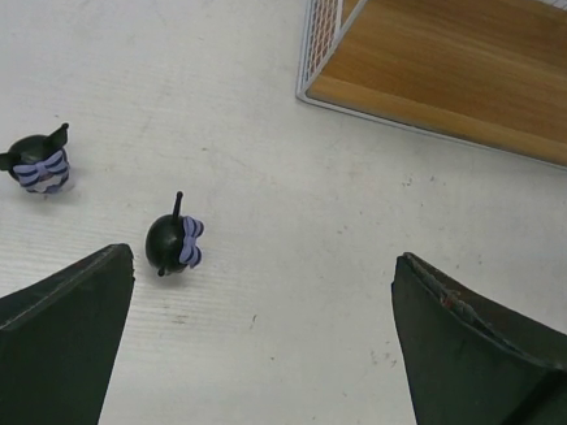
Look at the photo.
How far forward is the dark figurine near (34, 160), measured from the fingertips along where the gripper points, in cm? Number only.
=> 13.4
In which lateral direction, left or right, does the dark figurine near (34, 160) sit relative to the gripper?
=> left
